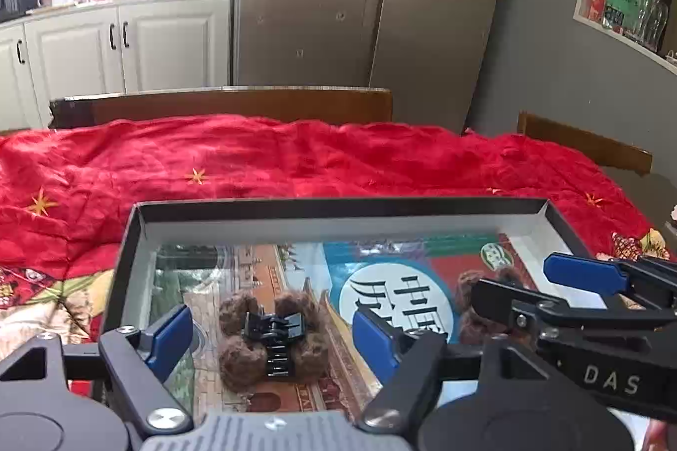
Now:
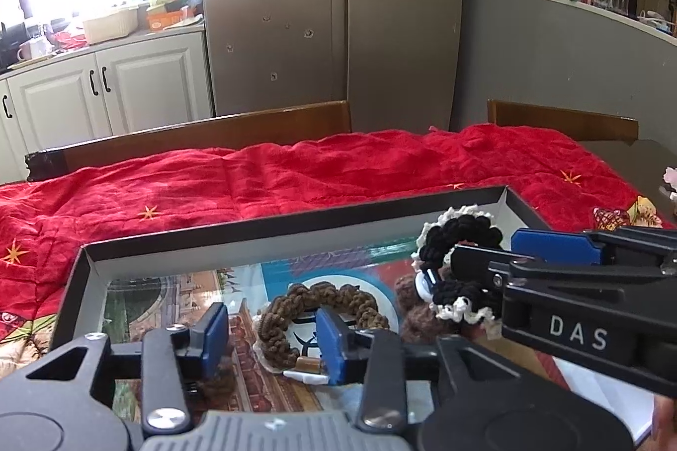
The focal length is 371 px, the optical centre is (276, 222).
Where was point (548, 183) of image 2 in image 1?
[573, 201]
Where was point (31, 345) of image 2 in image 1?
[62, 309]
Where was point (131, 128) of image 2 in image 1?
[146, 86]
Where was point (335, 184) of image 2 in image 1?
[385, 171]
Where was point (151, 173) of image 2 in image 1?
[196, 134]
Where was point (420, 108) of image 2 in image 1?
[438, 105]
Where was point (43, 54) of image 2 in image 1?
[65, 2]
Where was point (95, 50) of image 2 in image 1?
[118, 4]
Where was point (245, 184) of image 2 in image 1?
[297, 159]
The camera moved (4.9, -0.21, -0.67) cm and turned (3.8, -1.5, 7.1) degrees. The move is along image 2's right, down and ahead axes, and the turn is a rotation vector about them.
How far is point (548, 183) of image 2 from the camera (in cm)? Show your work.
Same point in image 1: (573, 201)
Lens distortion: too large to triangulate
Depth by eye ≈ 31.9 cm
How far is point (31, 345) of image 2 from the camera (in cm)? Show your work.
Same point in image 1: (62, 309)
Lens distortion: too large to triangulate
Depth by eye ≈ 20.1 cm
